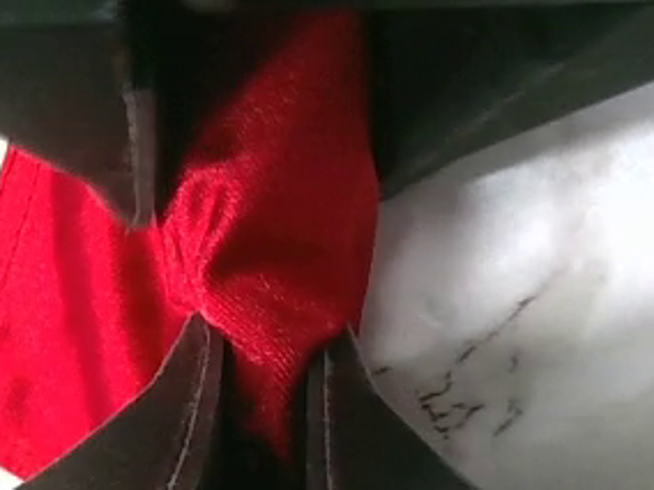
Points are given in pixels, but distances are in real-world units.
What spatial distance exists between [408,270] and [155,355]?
0.168 feet

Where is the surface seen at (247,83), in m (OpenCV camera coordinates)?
(-0.012, -0.023, 0.131)

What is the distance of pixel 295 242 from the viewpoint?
13.2 cm

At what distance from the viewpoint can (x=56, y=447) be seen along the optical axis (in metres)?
0.18

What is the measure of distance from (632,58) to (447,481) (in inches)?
1.81

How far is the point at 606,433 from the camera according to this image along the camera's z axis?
143 mm

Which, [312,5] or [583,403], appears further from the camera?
[583,403]

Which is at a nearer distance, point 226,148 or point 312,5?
point 312,5

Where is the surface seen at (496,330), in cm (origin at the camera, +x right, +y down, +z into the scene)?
(2.8, 1.4, 14.8)

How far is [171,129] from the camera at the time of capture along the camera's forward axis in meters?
0.13

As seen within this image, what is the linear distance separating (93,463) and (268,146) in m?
0.06

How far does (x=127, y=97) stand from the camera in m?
0.08

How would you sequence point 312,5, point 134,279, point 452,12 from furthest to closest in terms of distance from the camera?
point 134,279, point 452,12, point 312,5

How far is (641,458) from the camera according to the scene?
14.1 centimetres

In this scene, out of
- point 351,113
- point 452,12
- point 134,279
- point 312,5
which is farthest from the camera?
point 134,279

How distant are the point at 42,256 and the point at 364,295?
0.07 metres

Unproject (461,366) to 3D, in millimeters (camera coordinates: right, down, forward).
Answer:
(22, 20, 151)

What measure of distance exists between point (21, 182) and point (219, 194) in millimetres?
69

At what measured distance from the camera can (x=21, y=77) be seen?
75 mm

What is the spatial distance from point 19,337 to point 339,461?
11.4cm

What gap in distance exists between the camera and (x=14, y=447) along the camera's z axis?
18.5 cm

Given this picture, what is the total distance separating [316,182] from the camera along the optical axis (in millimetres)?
133

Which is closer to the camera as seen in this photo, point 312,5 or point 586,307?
point 312,5
